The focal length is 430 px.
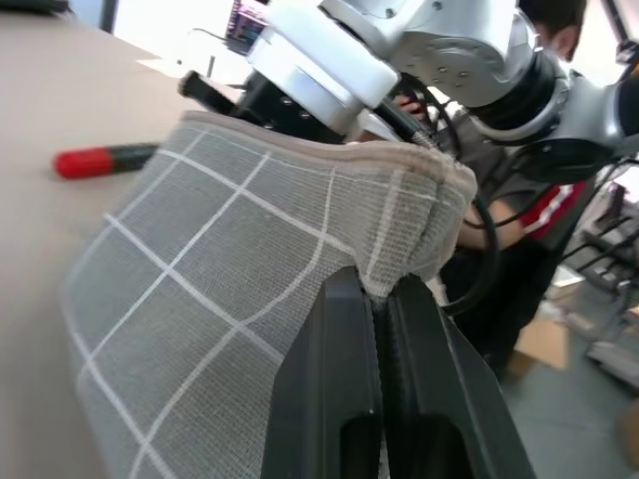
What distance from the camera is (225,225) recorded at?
0.141 meters

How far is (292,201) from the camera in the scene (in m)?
0.130

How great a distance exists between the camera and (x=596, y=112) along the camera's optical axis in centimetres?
29.4

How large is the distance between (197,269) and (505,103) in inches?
9.24

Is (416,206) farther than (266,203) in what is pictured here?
No

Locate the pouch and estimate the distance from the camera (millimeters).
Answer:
[251,269], 126 millimeters

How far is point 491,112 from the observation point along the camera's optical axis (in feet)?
0.934

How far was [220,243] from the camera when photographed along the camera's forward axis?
13.8 cm

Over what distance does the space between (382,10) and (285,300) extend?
149 mm

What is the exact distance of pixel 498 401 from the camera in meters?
0.060

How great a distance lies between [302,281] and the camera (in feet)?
0.371

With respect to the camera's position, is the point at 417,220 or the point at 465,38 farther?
the point at 465,38

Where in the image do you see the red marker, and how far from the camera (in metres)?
(105, 159), 0.300 metres

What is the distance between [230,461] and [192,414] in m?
0.019

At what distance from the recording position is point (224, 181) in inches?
5.99

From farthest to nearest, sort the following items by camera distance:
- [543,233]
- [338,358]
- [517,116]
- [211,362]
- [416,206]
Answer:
[543,233], [517,116], [211,362], [416,206], [338,358]

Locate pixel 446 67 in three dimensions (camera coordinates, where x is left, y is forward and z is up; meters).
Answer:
(-0.073, 0.241, 0.098)

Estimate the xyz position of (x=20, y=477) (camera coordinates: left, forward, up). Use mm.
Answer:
(85, 119, -67)

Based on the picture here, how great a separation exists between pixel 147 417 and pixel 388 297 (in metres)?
0.079
